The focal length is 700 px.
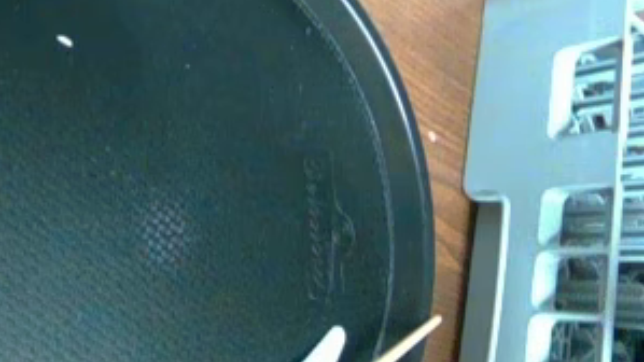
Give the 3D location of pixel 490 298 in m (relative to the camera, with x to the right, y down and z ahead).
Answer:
(0.104, 0.076, 0.474)

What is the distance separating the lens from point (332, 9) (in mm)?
411

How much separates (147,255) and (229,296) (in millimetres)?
53

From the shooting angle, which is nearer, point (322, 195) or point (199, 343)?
point (199, 343)

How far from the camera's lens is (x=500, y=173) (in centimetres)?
49.7

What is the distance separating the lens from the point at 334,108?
421 mm

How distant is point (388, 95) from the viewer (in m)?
0.433

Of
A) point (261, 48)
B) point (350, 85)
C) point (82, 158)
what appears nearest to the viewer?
point (82, 158)

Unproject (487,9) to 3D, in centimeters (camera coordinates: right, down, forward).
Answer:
(11.8, -12.5, 54.9)

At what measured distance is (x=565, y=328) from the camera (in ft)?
1.451

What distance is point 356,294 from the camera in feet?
1.384

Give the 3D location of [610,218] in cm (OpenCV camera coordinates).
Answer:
(16.1, 2.2, 43.6)

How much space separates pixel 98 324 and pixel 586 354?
0.920ft

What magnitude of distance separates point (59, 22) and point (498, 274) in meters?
0.315

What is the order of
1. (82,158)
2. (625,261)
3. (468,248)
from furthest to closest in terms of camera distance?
1. (625,261)
2. (468,248)
3. (82,158)

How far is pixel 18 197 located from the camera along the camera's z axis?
0.932 ft

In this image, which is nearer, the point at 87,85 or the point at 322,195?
the point at 87,85

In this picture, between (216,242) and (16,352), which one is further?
(216,242)

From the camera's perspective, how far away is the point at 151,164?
1.092ft

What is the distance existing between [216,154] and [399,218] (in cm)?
13.6

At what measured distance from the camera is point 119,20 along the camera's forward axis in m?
0.326

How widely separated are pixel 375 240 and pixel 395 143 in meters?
0.060

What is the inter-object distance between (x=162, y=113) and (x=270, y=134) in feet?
0.225
